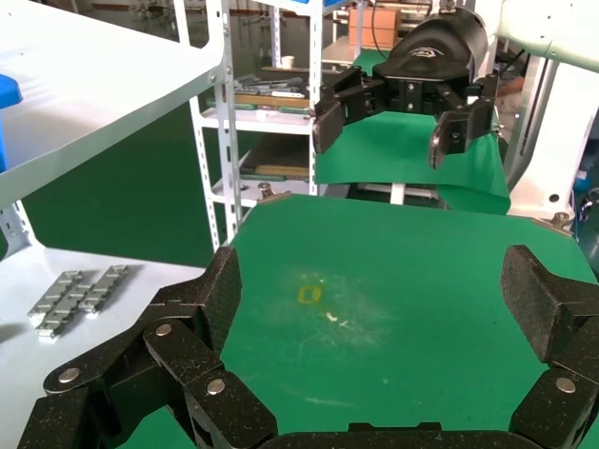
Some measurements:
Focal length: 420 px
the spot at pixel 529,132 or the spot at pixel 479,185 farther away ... spot at pixel 529,132
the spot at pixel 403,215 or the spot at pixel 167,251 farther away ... spot at pixel 167,251
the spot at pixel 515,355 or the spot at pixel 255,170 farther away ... spot at pixel 255,170
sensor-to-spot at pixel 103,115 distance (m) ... 0.4
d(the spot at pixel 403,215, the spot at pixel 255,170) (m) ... 1.3
